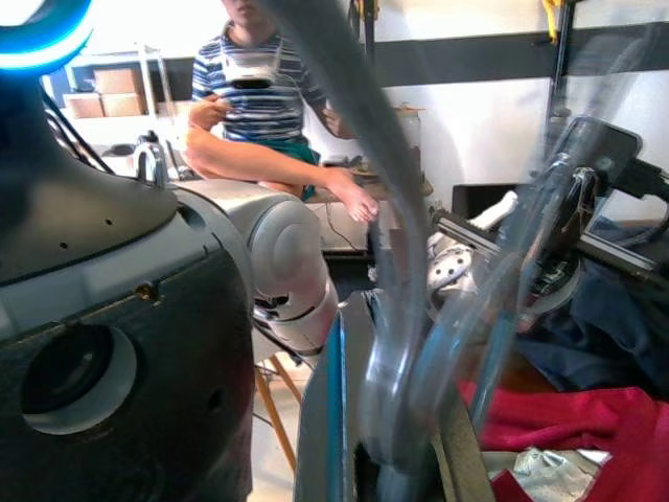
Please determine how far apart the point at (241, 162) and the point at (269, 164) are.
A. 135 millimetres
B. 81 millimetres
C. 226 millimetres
B
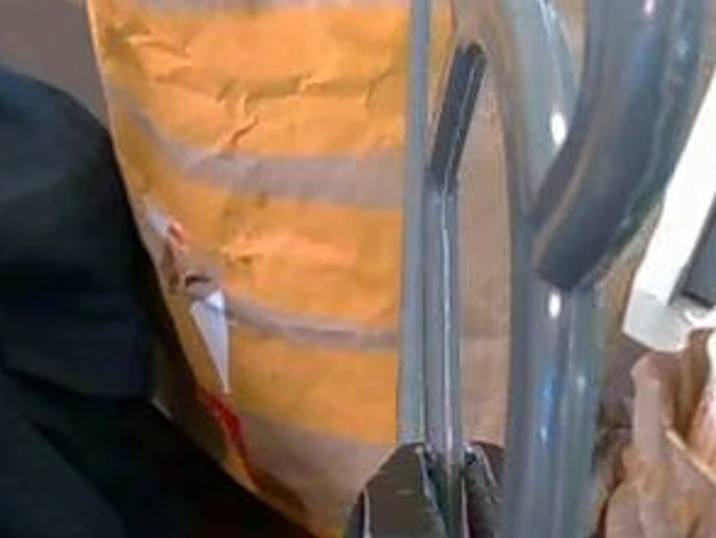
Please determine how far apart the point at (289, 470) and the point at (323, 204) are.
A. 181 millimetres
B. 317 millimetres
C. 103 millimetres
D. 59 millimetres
C
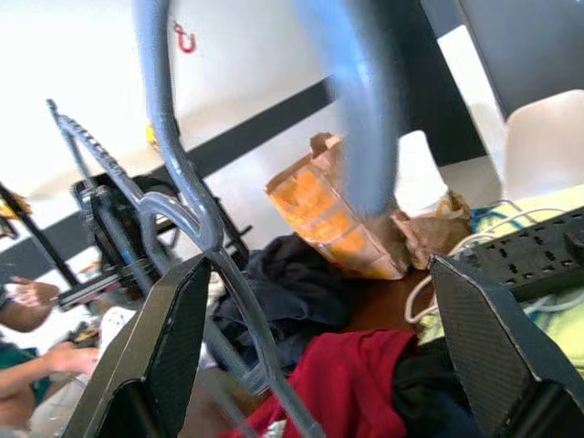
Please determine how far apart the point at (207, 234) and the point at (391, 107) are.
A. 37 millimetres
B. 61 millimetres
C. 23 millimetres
B
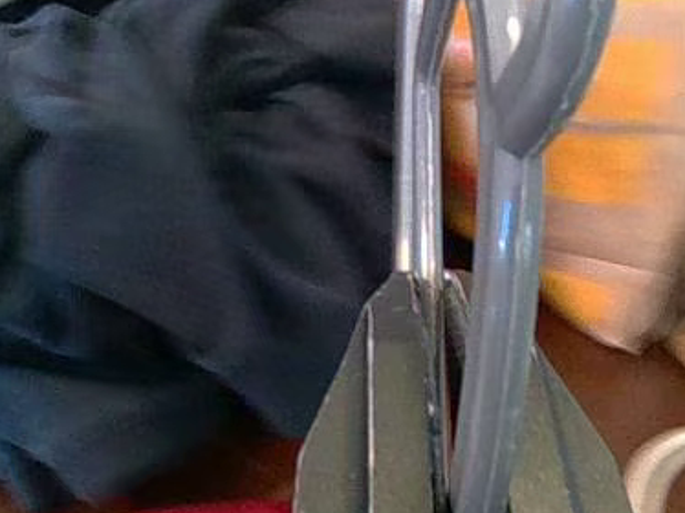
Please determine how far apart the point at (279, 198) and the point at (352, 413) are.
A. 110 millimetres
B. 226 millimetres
B
